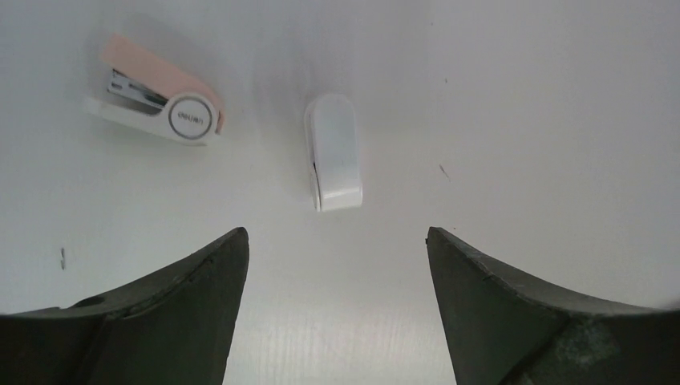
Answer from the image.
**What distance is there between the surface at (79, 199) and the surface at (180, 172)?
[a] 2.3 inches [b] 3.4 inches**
a

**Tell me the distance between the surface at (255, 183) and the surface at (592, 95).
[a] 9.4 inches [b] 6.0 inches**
a

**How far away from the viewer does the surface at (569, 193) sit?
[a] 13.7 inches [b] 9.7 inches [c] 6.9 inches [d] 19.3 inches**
b

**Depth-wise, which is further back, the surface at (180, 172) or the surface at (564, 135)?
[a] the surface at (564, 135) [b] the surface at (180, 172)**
a

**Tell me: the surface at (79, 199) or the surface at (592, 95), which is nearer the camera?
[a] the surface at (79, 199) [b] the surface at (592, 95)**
a

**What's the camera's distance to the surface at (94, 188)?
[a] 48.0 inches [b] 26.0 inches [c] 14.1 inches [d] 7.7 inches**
d

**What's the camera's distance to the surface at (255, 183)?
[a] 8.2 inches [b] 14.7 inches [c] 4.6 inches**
a

